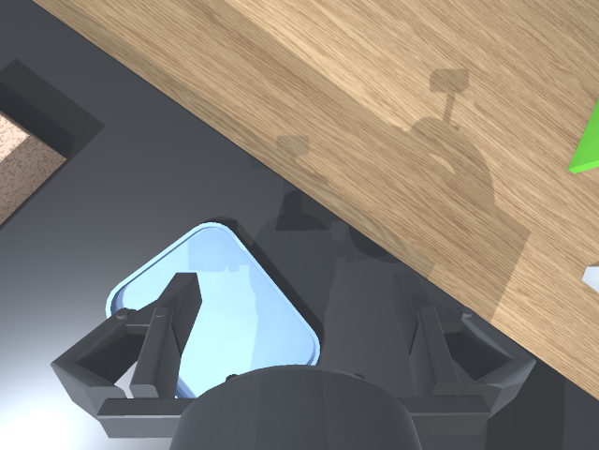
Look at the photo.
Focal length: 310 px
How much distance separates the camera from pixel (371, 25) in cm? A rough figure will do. 122
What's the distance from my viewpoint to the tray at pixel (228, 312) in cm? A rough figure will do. 25
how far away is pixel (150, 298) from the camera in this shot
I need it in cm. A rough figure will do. 24
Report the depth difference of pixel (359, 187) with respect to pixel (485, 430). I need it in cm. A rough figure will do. 83
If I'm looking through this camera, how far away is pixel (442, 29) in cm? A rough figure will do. 129
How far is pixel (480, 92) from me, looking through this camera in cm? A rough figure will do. 129
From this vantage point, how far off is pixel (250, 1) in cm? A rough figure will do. 113
